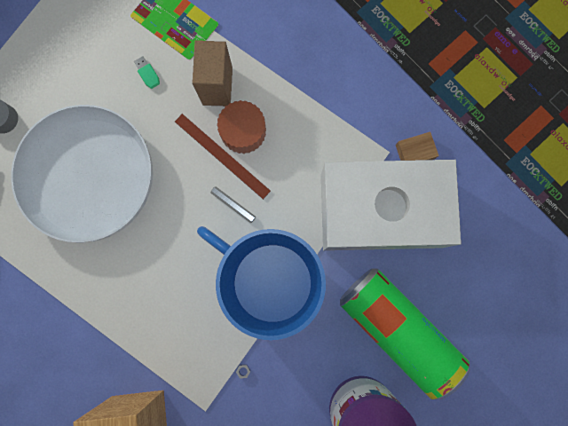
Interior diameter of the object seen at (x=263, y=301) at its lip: 9.2 centimetres
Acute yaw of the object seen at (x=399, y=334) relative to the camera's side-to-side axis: 46 degrees
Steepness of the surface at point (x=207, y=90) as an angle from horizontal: 90 degrees
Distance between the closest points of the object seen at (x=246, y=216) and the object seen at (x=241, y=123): 4.2 centimetres
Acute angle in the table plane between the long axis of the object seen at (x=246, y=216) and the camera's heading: 51 degrees
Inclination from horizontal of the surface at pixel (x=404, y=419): 56 degrees
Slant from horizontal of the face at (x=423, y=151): 0 degrees
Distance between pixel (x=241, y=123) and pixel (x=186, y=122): 6.7 centimetres
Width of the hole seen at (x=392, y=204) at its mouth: 3.4 centimetres
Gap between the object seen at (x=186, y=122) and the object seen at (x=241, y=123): 0.4 centimetres
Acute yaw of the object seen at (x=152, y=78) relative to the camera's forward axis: 30 degrees
